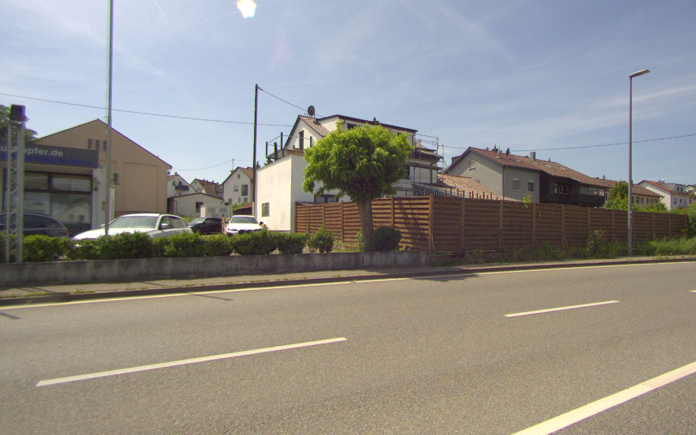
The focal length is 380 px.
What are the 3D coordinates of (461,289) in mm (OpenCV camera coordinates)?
(2465, 1502, 8084)

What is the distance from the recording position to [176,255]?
8.87 metres

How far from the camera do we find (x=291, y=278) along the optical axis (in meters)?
8.60

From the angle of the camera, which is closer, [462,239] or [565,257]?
[462,239]

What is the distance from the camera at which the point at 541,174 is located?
4298 centimetres

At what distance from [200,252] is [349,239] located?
7706mm

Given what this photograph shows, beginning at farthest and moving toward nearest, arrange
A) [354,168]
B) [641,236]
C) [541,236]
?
[641,236] > [541,236] > [354,168]

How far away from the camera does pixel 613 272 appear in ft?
35.5

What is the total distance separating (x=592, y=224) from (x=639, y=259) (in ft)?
7.95

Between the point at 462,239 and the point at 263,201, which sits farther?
the point at 263,201

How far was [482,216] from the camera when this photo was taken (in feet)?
43.2

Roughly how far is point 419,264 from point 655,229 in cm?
1601

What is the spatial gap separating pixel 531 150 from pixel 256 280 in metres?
48.7

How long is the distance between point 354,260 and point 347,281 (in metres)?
2.26

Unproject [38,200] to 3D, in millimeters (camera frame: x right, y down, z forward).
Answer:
(-16614, -904, 20588)

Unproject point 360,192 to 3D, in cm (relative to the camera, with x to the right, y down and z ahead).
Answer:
(41, -77, 1186)

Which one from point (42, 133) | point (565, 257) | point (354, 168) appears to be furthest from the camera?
point (42, 133)

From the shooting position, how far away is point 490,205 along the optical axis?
13376mm

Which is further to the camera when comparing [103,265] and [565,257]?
[565,257]

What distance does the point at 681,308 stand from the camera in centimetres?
649

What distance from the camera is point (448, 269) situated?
10.7 m

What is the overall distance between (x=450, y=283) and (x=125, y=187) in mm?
49983

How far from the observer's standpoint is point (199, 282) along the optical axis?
7867 millimetres
